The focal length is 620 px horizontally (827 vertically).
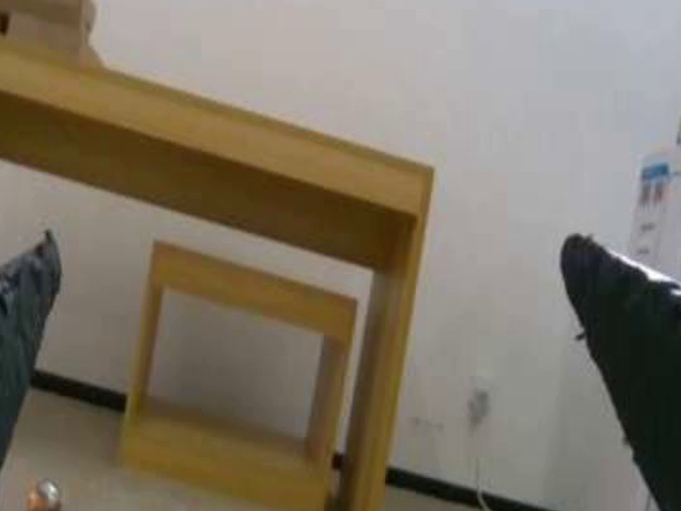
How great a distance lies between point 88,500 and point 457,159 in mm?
1566

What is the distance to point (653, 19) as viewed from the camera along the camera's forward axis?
2.499 metres

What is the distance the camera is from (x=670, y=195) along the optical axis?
1.956 meters

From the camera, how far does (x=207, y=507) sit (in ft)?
5.170

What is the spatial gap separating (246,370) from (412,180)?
35.05 inches

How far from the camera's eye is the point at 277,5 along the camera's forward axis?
7.264 ft

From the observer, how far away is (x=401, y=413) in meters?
2.304

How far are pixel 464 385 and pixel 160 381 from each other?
1125 millimetres

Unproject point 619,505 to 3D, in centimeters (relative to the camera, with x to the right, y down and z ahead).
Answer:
(82.7, 56.7, 195.2)

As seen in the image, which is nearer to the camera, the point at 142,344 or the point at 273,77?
the point at 142,344

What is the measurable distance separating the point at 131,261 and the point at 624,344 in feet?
7.137

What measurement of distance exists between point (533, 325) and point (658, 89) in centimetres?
83.7

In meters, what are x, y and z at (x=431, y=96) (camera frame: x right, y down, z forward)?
(0.322, -0.440, 2.326)

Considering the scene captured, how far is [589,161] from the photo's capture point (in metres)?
2.449

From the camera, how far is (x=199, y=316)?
2171mm

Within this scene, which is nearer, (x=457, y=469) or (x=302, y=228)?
(x=302, y=228)

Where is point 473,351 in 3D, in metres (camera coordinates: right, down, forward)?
(0.481, 0.269, 2.363)

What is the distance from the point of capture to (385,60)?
2.292 meters

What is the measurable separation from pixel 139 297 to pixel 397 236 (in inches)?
37.53

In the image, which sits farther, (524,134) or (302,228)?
(524,134)

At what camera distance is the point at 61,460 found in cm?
154.8
